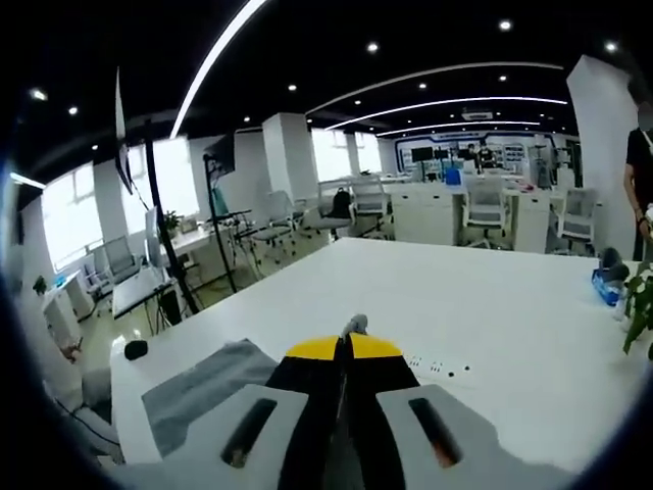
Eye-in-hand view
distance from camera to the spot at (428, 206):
240.0 centimeters.
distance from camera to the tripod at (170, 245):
67.0 centimeters.
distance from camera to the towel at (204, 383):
30.3 centimeters.
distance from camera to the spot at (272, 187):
453.9 centimeters.
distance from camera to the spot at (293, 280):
74.1 centimeters.
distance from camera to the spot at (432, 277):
60.7 centimeters.
